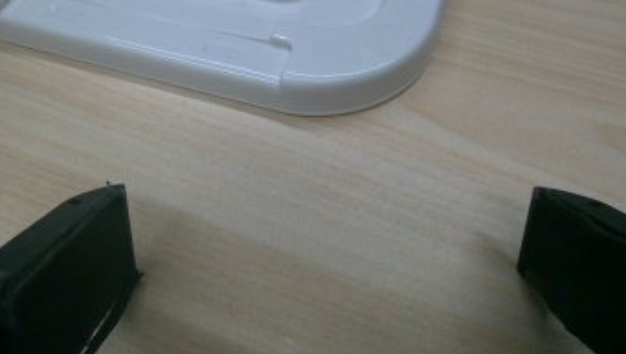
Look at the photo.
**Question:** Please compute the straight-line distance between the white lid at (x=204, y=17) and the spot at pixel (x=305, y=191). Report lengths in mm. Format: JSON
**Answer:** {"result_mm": 64}

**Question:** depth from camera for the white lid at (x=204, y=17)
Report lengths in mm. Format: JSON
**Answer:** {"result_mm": 121}

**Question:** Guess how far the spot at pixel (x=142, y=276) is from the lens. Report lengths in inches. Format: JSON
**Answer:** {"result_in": 3.7}

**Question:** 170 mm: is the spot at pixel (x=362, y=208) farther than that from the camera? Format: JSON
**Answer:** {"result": false}

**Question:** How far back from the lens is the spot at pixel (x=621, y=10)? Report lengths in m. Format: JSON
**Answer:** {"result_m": 0.142}

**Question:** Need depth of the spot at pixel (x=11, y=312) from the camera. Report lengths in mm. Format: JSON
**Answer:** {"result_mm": 49}

